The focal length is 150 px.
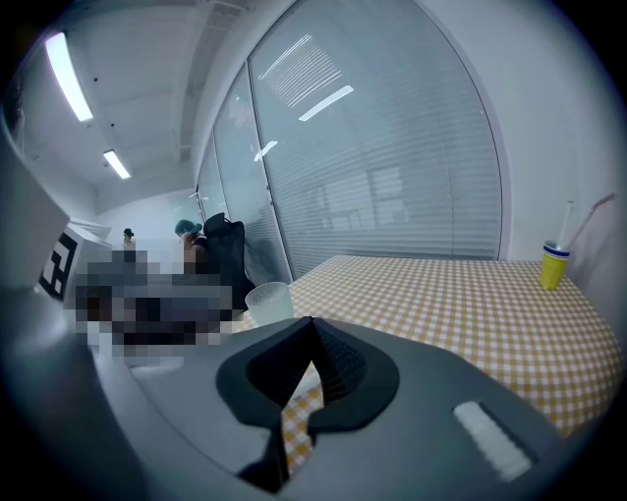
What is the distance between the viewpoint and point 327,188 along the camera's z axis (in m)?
0.627

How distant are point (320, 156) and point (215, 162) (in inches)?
72.31

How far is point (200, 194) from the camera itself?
3.077 m

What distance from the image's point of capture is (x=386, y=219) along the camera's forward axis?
500mm

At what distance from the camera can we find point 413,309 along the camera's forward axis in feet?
0.801

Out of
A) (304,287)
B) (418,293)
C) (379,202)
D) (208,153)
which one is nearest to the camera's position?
(418,293)

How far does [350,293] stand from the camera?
0.357 meters

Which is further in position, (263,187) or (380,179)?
(263,187)

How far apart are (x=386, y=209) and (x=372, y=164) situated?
6.66 inches

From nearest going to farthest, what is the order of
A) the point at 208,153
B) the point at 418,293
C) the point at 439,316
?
1. the point at 439,316
2. the point at 418,293
3. the point at 208,153

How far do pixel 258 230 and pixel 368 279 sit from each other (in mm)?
1078

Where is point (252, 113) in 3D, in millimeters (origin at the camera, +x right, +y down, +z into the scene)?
(-445, -988, 788)

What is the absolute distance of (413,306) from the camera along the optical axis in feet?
0.832

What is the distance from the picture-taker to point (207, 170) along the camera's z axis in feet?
6.568

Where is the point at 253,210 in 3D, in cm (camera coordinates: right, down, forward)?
(-51.9, -34.1, 119.6)

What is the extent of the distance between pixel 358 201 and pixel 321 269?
11.79 inches

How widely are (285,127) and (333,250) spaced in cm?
71.5

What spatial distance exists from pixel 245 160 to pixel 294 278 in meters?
1.031

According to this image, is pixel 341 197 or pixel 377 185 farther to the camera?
pixel 341 197

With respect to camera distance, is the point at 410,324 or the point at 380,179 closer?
the point at 410,324

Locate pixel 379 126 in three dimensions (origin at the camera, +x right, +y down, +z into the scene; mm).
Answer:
(226, -420, 387)

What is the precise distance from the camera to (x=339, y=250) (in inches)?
27.69

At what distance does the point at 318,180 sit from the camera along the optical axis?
644 mm
